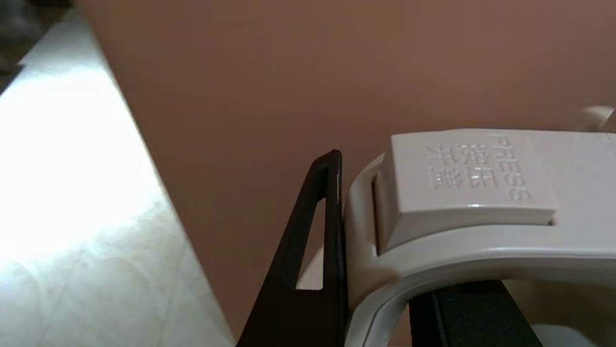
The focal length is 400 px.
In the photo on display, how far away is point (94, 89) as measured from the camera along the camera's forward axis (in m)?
1.807

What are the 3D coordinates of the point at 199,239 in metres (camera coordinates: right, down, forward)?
(-0.167, 0.103, 0.644)

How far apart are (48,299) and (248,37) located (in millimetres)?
1095

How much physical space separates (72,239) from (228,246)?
862 millimetres

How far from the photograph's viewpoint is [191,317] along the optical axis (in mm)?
1091

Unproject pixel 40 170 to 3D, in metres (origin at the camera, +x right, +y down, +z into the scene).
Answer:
(-0.927, -0.008, 1.486)

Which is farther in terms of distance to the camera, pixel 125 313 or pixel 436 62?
pixel 125 313

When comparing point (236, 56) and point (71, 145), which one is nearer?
point (236, 56)

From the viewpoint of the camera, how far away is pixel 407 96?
430 millimetres

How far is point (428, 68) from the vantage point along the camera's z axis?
0.403 meters

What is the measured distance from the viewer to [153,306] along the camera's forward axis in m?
1.115

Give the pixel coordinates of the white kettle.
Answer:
[559,221]

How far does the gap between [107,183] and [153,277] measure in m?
0.436

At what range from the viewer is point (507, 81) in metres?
0.406

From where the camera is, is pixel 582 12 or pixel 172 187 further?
pixel 172 187

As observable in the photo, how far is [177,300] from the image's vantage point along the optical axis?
1.127m

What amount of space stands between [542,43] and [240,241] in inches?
18.76

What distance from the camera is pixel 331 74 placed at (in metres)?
0.417
